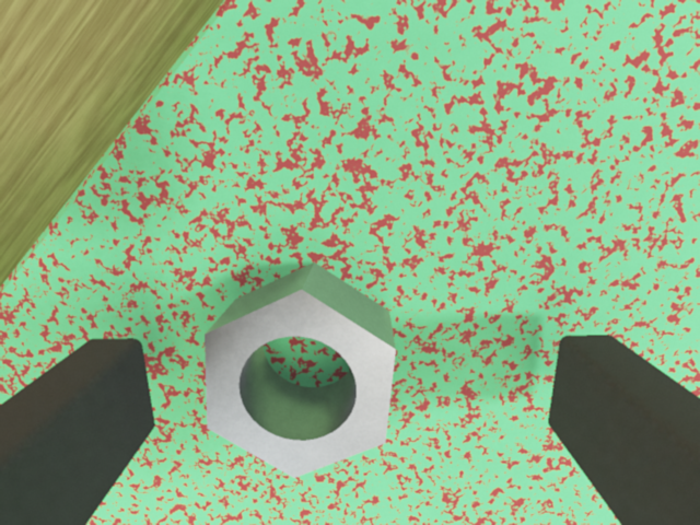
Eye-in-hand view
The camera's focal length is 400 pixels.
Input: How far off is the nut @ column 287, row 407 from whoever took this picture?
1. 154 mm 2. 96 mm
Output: 2
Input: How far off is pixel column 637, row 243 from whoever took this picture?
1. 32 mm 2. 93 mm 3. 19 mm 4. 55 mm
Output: 2
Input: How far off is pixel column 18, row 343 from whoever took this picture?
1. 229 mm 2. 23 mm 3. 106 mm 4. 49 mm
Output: 3
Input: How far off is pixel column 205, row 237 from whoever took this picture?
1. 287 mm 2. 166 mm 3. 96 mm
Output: 3
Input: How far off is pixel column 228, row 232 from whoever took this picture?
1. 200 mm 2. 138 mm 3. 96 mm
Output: 3
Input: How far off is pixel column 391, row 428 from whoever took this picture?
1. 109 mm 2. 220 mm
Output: 1
